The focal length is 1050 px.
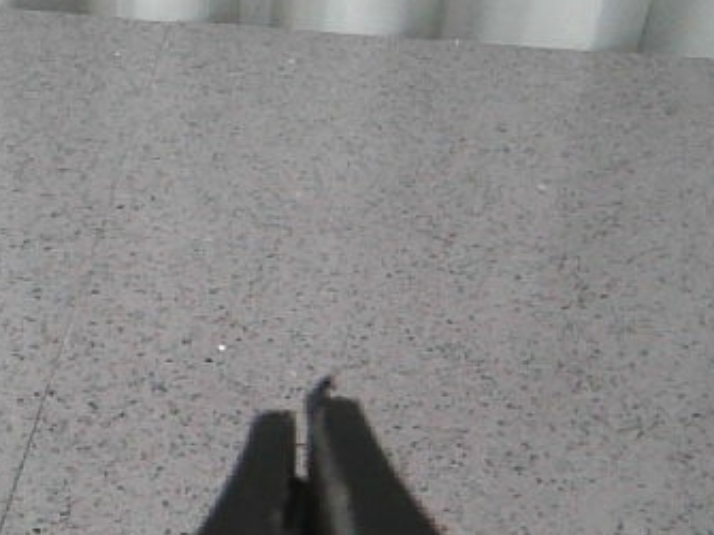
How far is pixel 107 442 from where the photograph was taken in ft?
1.255

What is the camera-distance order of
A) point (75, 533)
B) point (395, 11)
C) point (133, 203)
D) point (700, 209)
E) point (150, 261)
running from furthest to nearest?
point (395, 11)
point (700, 209)
point (133, 203)
point (150, 261)
point (75, 533)

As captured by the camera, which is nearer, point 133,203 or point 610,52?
point 133,203

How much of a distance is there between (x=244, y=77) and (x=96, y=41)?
0.322 feet

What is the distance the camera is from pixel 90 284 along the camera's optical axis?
17.71 inches

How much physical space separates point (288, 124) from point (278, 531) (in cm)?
49.6

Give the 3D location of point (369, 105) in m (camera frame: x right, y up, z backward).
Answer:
(0.007, 0.093, -0.599)

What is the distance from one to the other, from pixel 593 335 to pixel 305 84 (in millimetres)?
243

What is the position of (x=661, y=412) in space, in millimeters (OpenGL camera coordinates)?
(119, -56, -427)

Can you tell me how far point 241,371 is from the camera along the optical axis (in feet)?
1.373

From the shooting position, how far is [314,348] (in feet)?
1.422

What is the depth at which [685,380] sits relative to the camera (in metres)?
0.444

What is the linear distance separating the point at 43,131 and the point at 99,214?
8.5 cm

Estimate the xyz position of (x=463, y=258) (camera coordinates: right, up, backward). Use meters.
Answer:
(0.049, 0.004, -0.492)

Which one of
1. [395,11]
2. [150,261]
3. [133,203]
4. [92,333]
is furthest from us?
[395,11]

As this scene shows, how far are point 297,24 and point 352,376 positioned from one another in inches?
13.27

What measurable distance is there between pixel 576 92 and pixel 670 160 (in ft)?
0.265

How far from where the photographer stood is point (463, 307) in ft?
1.524

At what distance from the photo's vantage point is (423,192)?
53.3 cm

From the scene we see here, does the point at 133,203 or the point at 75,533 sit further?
the point at 133,203

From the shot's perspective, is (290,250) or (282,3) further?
(282,3)

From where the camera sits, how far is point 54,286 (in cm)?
44.6

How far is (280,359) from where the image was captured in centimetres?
42.7
